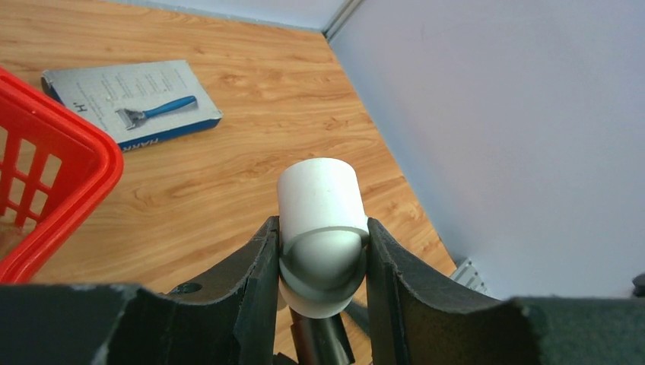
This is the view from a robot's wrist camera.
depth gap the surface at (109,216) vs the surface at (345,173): 264 millimetres.
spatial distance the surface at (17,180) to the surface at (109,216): 157 millimetres.
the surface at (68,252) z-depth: 351 millimetres.
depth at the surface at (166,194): 443 millimetres.
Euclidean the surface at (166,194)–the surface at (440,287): 442 millimetres.
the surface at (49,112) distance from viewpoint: 179 millimetres.
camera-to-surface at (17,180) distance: 241 millimetres.
